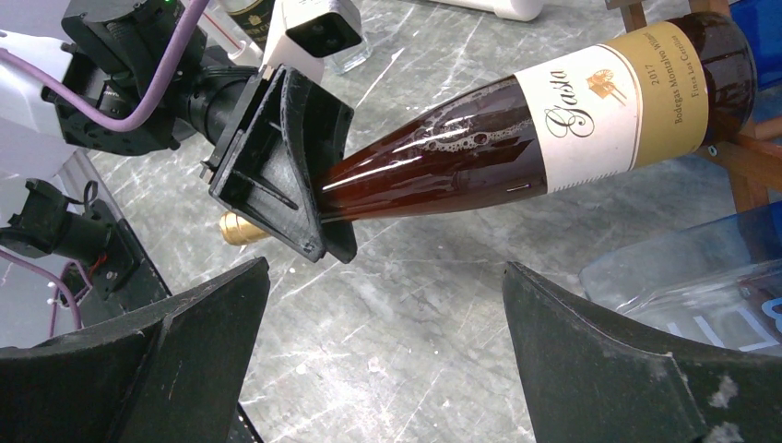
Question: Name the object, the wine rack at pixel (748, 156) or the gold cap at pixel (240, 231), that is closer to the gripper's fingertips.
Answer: the gold cap

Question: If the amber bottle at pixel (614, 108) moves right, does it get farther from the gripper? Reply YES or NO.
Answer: YES

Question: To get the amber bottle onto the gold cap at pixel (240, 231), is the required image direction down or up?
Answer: down

